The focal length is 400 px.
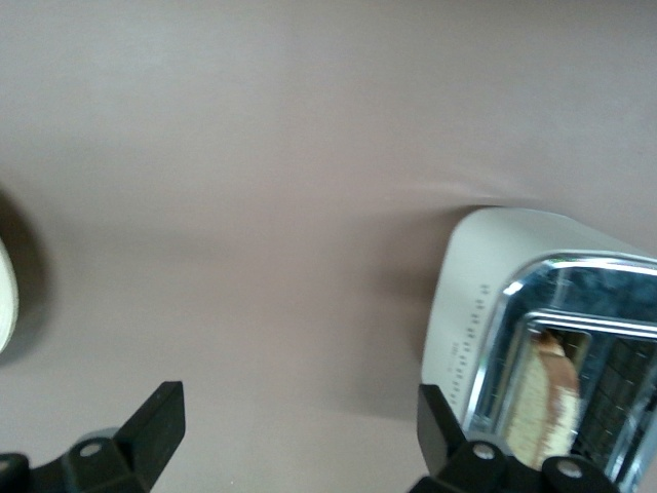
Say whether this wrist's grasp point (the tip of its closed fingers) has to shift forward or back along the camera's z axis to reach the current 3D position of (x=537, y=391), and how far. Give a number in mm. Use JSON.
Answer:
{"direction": "forward", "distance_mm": 113}

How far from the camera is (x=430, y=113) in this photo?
1.352 feet

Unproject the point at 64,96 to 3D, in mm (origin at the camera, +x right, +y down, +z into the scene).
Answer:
(-288, -164, 424)

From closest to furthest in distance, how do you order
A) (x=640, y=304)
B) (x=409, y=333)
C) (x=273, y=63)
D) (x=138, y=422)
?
(x=138, y=422) → (x=640, y=304) → (x=273, y=63) → (x=409, y=333)

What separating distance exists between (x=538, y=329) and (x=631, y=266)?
0.244ft

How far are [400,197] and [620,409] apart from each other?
0.272 meters

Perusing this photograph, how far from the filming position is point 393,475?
55.8cm

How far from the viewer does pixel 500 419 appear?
311mm

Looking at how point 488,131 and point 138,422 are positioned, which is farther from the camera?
point 488,131

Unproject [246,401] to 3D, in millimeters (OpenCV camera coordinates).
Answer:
(-113, 205, 531)

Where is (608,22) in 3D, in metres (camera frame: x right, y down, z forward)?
(0.267, -0.218, 0.380)

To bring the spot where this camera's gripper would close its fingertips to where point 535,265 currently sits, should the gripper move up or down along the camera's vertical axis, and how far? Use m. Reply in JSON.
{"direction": "up", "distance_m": 0.048}

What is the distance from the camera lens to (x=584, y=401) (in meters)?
0.302

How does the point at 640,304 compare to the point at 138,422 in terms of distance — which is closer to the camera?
the point at 138,422

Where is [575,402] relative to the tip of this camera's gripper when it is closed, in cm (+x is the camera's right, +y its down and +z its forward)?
(17.0, 4.0, 9.2)

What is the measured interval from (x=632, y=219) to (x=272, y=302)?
0.420 m

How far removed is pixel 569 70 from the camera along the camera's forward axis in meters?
0.394

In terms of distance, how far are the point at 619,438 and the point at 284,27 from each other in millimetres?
473

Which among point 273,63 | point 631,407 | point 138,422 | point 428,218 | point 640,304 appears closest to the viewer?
point 138,422

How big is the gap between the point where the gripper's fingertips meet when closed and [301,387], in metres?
0.379

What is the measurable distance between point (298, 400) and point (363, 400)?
0.087m

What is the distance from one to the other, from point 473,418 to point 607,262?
15.4cm

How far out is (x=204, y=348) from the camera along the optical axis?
0.510m

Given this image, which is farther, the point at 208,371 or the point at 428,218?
the point at 208,371

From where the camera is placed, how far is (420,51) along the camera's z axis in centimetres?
39.5

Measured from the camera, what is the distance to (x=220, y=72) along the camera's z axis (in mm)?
409

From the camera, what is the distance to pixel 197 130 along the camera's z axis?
0.428m
